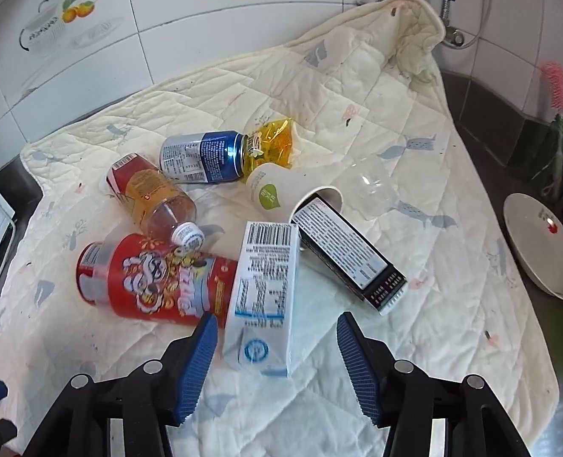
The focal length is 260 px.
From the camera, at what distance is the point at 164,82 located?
334mm

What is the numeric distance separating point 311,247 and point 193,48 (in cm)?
36.3

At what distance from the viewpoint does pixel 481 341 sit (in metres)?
0.18

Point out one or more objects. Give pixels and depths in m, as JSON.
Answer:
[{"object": "white-and-blue milk carton", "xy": [265, 289], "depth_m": 0.168}, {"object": "black box", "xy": [348, 255], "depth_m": 0.230}, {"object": "red-and-orange drink container", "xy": [152, 196], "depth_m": 0.243}, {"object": "white paper cup", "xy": [275, 192], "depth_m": 0.236}, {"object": "yellow wrapper", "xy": [271, 145], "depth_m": 0.327}, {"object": "red snack tube", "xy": [165, 277], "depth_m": 0.177}]

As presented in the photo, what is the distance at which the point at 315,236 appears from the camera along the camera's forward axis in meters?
0.24

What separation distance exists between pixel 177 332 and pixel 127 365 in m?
0.06

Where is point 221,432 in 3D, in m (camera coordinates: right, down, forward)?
(-0.047, 0.159, 0.156)

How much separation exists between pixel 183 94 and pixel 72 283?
0.32 meters

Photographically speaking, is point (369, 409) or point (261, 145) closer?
point (369, 409)

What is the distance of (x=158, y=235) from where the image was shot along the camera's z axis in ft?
0.78

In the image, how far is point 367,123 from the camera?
1.129 ft

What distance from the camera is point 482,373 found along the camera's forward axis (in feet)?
0.52

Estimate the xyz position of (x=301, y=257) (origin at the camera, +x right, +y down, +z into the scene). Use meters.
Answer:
(0.019, 0.028, 0.258)

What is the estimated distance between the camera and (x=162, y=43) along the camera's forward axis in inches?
12.17

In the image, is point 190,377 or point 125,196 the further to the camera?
point 125,196

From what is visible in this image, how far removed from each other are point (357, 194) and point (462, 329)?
0.640 feet

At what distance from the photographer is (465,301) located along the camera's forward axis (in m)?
0.21

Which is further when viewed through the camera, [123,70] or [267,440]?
[123,70]
